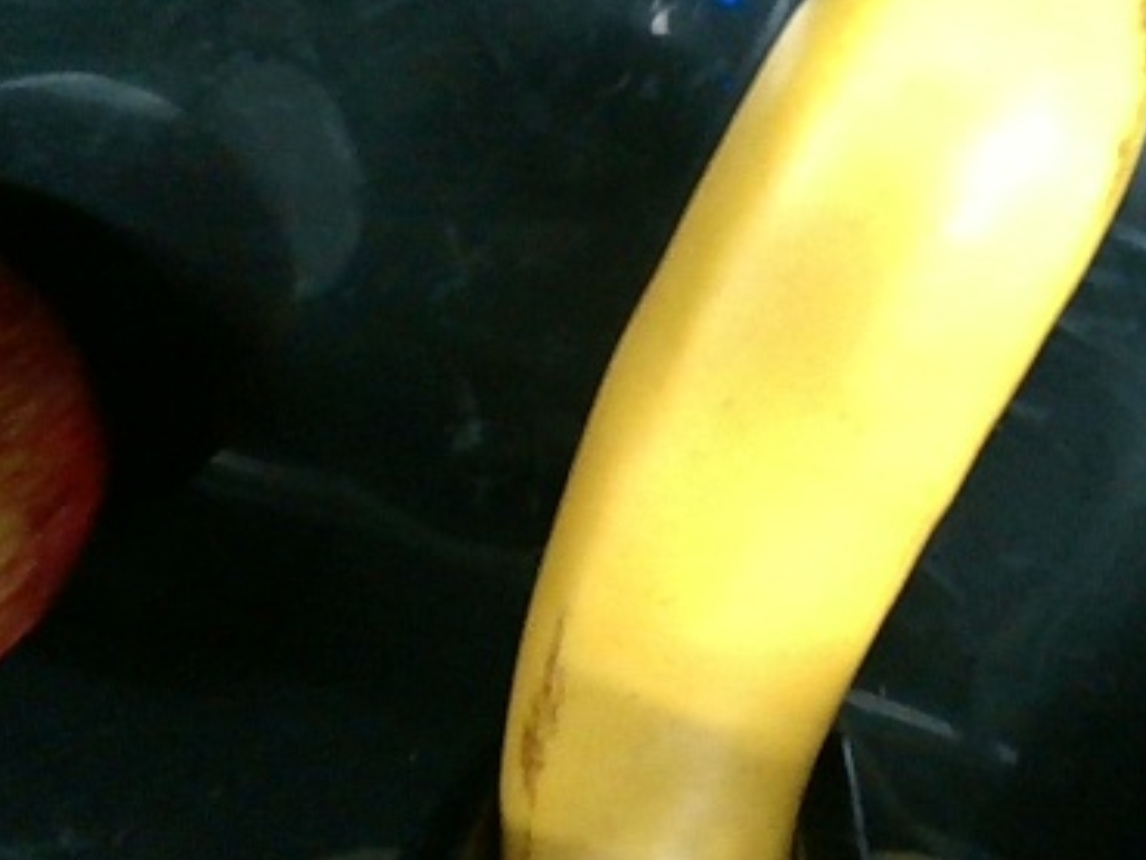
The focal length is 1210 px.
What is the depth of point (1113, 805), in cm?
19.0
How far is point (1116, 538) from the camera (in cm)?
17.4
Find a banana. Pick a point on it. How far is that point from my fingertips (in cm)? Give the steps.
Where the fingertips would meet: pixel (651, 850), depth ≈ 16.4 cm
Banana: pixel (886, 240), depth ≈ 10.8 cm
Ahead = object depth − fingertip depth = 10.8 − 16.4 = -5.6 cm
Right of the fingertips ≈ 2.5 cm
Down from the fingertips ≈ -7.6 cm
Total distance = √(ahead² + right² + down²) = √((-5.6)² + 2.5² + (-7.6)²) = 9.8 cm
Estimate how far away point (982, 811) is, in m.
0.191
